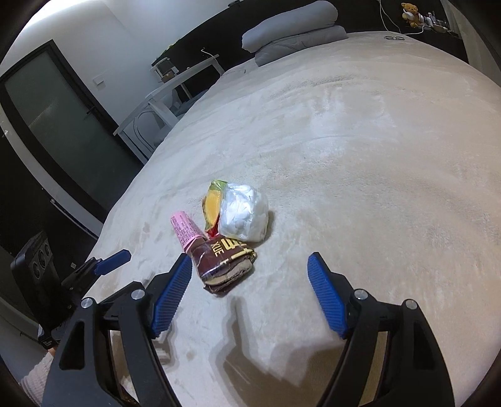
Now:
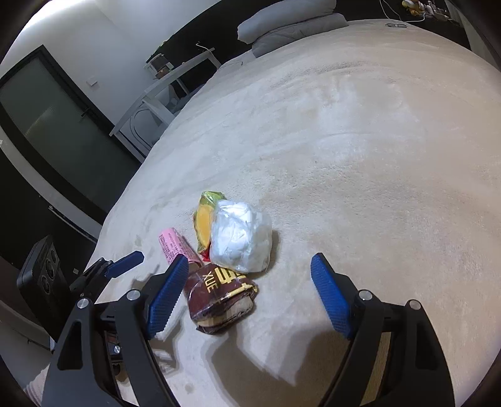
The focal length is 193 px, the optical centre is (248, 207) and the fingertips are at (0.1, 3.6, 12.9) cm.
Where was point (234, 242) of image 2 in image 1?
[239, 213]
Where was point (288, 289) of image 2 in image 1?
[280, 252]
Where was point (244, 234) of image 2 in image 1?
[247, 206]
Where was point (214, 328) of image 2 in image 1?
[219, 286]
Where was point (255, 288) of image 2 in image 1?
[254, 253]
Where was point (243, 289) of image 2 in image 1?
[244, 253]
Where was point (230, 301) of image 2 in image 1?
[233, 263]
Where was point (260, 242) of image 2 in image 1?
[260, 214]
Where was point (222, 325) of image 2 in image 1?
[226, 283]
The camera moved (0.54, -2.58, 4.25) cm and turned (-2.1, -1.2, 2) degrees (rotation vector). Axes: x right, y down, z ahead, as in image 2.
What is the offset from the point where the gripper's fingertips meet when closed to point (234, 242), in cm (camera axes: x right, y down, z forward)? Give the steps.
Match in image 1: (239, 213)
Lens distortion: small
Without the rotation = (239, 213) rotated by (2.1, 1.2, -2) degrees = (243, 206)
Disparity in y = 206 - 242 = -36 px
Pixels from centre = 206 - 207 = -1 px
Depth = (focal length · move down - pixels from centre · move ahead) / disparity = (193 · (-2.58) - (-1) · 4.25) / (-36) = (-497.94 - (-4.25)) / (-36) = -493.69 / (-36) = 13.7 cm
Right of the camera = (x - centre x) · depth / focal length = (234 - 248) · 13.7 / 193 = -1.0 cm
Down from the camera = (y - centre y) · depth / focal length = (242 - 207) · 13.7 / 193 = 2.5 cm
From the fingertips = (right, down, depth) - fingertips = (-1.0, 2.5, 13.7) - (0.1, 3.6, 12.9) = (-1.1, -1.1, 0.8) cm
Would closing now pinch that exact spot? maybe
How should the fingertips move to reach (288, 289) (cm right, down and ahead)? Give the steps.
Match in image 1: (280, 252)
Lens distortion: too large to triangulate
Depth ≈ 12.9 cm
Right of the camera ≈ 2.9 cm
Down from the camera ≈ 5.9 cm
From the fingertips = (right, down, depth) - fingertips = (2.9, 5.9, 12.9) - (0.1, 3.6, 12.9) = (2.8, 2.3, 0.0) cm
Would closing now pinch that exact spot? no
